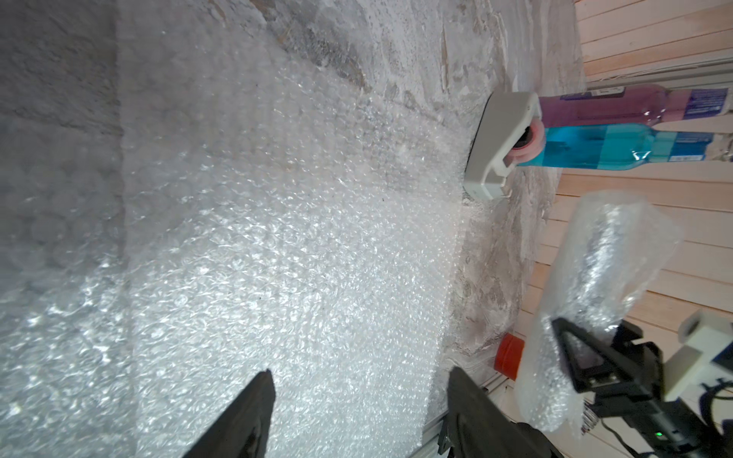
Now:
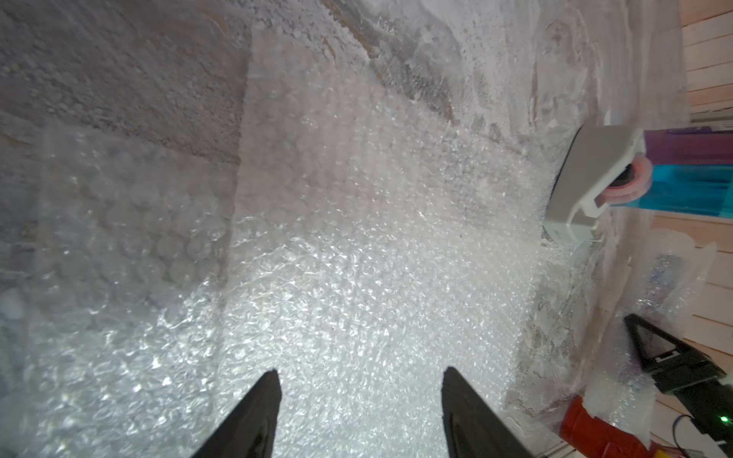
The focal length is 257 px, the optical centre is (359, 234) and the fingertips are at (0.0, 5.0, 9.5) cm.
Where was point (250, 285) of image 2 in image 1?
[158, 262]
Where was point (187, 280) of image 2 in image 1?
[78, 264]
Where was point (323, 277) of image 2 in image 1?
[242, 248]
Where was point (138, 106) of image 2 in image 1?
out of view
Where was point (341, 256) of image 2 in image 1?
[259, 226]
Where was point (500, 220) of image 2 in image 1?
[421, 183]
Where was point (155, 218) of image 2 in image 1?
[22, 198]
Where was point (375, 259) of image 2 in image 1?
[297, 227]
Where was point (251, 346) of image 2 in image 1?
[169, 324]
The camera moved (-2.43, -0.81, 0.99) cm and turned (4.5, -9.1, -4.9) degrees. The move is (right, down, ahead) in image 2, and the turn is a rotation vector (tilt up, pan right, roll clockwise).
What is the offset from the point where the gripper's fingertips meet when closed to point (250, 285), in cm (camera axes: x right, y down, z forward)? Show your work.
In image 1: (158, 262)
Lens distortion: small
Corrected for the turn = (158, 262) rotated by (-4.5, 9.1, 4.9) degrees = (213, 265)
Parallax in x = 213 - 250 = -37 px
Pixels from centre = 213 - 359 = -146 px
Depth = (focal length * move right - pixels from centre * move ahead) / parallax = (257 * (-2.43) - (-146) * 0.99) / (-37) = (-624.51 - (-144.54)) / (-37) = -479.97 / (-37) = 13.0 cm
Right of the camera ≈ -5.5 cm
Down from the camera ≈ 2.4 cm
From the fingertips = (right, down, depth) - fingertips = (-5.5, 2.4, 13.0) - (0.0, 5.0, 9.5) = (-5.5, -2.6, 3.5) cm
Is that point where the fingertips would close? no
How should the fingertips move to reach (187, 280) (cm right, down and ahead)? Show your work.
In image 1: (78, 264)
Lens distortion: small
Corrected for the turn = (78, 264) rotated by (-4.5, 9.1, 4.9) degrees = (151, 260)
Parallax in x = 151 - 187 = -36 px
Pixels from centre = 151 - 359 = -208 px
Depth = (focal length * move right - pixels from centre * move ahead) / parallax = (257 * (-2.43) - (-208) * 0.99) / (-36) = (-624.51 - (-205.92)) / (-36) = -418.59 / (-36) = 11.6 cm
Right of the camera = (x - centre x) * depth / focal length = (187 - 359) * 11.6 / 257 = -7.8 cm
Down from the camera = (y - centre y) * depth / focal length = (280 - 234) * 11.6 / 257 = 2.1 cm
From the fingertips = (right, down, depth) - fingertips = (-7.8, 2.1, 11.6) - (0.0, 5.0, 9.5) = (-7.8, -2.9, 2.1) cm
Is that point where the fingertips would close? no
